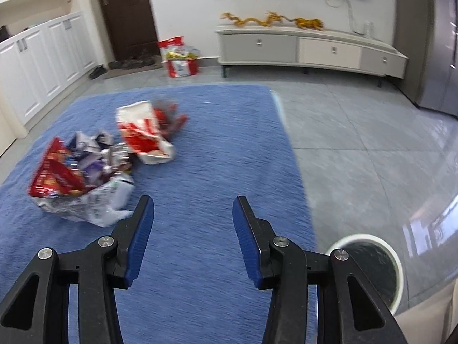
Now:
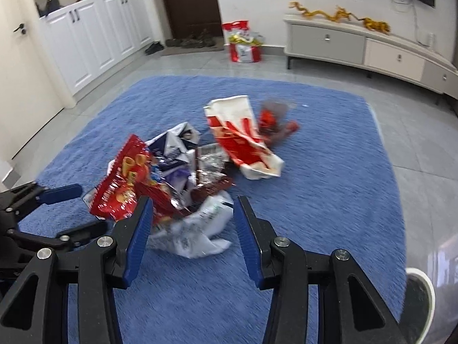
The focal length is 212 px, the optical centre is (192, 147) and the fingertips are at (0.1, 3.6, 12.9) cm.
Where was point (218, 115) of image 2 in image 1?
[124, 119]
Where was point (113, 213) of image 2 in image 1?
[44, 193]
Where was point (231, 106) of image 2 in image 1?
[135, 111]
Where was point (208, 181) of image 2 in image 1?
[115, 168]
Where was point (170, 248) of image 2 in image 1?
[84, 217]
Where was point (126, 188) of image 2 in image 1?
[52, 175]
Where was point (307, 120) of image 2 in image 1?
[206, 113]
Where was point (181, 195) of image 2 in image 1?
[94, 179]
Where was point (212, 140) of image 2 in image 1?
[122, 140]
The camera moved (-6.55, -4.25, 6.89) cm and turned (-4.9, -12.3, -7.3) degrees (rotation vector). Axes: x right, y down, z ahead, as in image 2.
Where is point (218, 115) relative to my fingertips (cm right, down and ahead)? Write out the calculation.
In image 1: (124, 119)
Lens distortion: too large to triangulate
Estimated depth ≈ 27.6 cm
Right of the camera = (x - centre x) * depth / focal length = (218 - 192) * 27.6 / 212 = 3.4 cm
Down from the camera = (y - centre y) * depth / focal length = (115 - 147) * 27.6 / 212 = -4.2 cm
From the fingertips = (right, down, depth) - fingertips = (3.4, -4.2, 27.6) - (0.1, 3.6, 12.9) = (3.3, -7.8, 14.7) cm
Between the fingers? no
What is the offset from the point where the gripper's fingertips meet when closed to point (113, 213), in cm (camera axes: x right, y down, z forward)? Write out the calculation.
In image 1: (44, 193)
Lens distortion: large, but it mostly cancels out here
Without the rotation = (44, 193) rotated by (4.9, 12.3, 7.3) degrees = (102, 156)
Parallax in y = 156 - 213 = -57 px
Pixels from centre = 156 - 147 = 9 px
Depth = (focal length * move down - pixels from centre * move ahead) / parallax = (212 * (-4.25) - 9 * 6.89) / (-57) = (-901 - 62.01) / (-57) = -963.01 / (-57) = 16.9 cm
Right of the camera ≈ -6.9 cm
Down from the camera ≈ 5.7 cm
From the fingertips = (right, down, depth) - fingertips = (-6.9, 5.7, 16.9) - (0.1, 3.6, 12.9) = (-7.0, 2.1, 4.0) cm
Between the fingers? no
